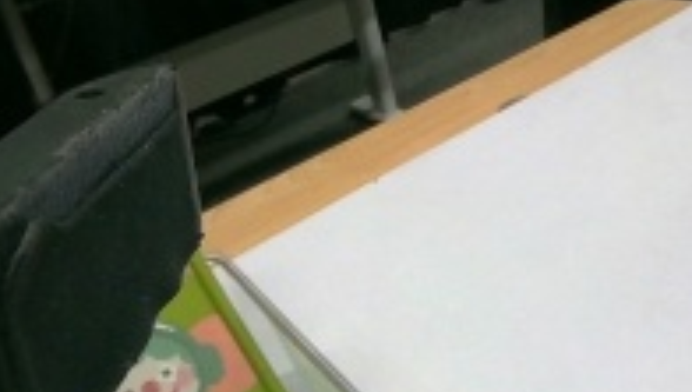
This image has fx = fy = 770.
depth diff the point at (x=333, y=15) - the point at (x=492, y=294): 1.55 meters
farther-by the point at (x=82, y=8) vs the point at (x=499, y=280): 1.41 meters
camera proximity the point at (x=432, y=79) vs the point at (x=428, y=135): the point at (x=428, y=135)
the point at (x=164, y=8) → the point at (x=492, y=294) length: 1.75 meters
